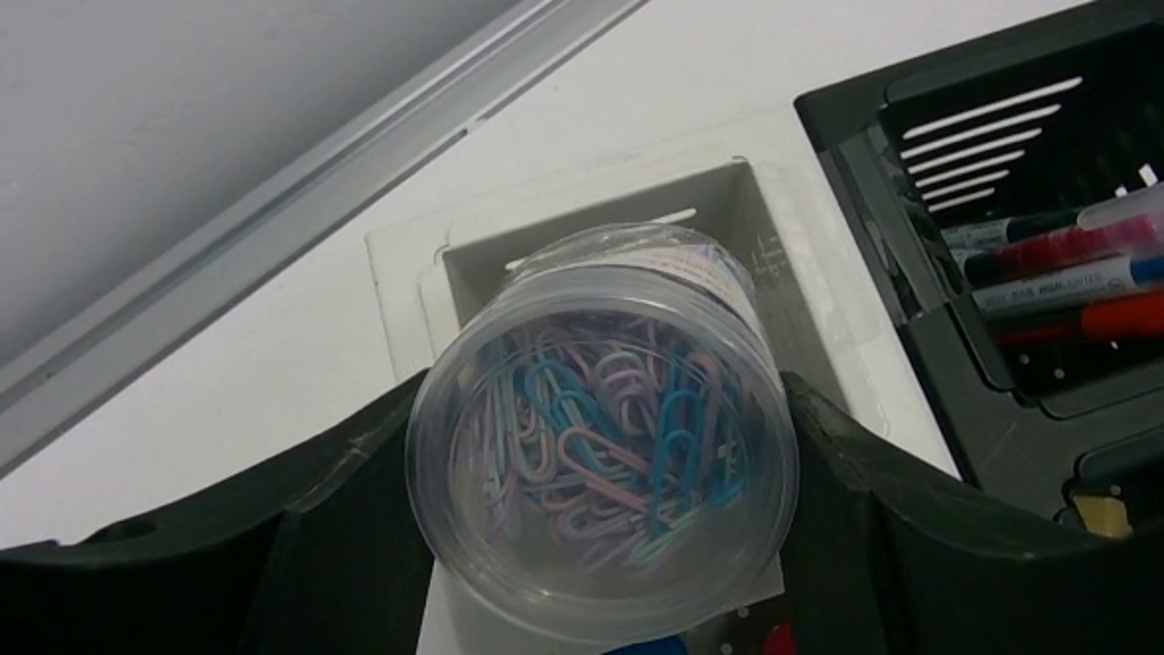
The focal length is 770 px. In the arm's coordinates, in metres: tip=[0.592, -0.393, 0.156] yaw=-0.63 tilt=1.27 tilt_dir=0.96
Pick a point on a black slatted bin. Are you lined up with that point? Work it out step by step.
Black slatted bin: at (1080, 105)
Where the gripper would land if lowered straight down: (606, 386)
Offset right in the picture ≈ 0.125 m
Offset up in the picture ≈ 0.088 m
Picture right, in the arm's axes = (cos(yaw), sin(yaw)) = (cos(-0.63), sin(-0.63)) = (0.808, -0.589)
Picture up, in the arm's axes = (-sin(yaw), cos(yaw)) = (0.589, 0.808)
Move = offset right × picture right + offset up × picture up = 0.125 × (0.808, -0.589) + 0.088 × (0.589, 0.808) = (0.153, -0.003) m
Goal = tip + move = (0.592, -0.393) + (0.153, -0.003) = (0.745, -0.396) m
Length of the move = √(0.153² + (-0.003)²) = 0.153 m
Lined up (within 0.02 m)? 0.153 ≥ 0.02, so no
